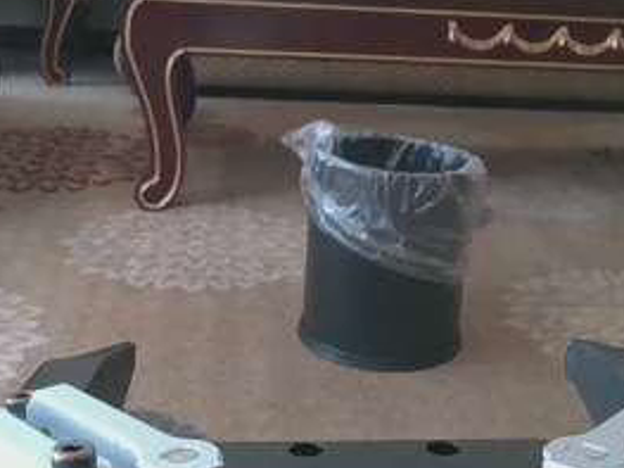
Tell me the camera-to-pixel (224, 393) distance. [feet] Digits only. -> 3.8
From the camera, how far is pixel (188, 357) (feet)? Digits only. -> 4.0
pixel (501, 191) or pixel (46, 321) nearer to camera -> pixel (46, 321)
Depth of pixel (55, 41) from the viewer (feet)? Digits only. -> 9.5
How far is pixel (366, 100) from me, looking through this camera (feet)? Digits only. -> 9.8
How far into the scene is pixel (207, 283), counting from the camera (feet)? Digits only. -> 4.8
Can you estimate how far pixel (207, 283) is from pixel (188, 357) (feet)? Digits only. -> 0.8
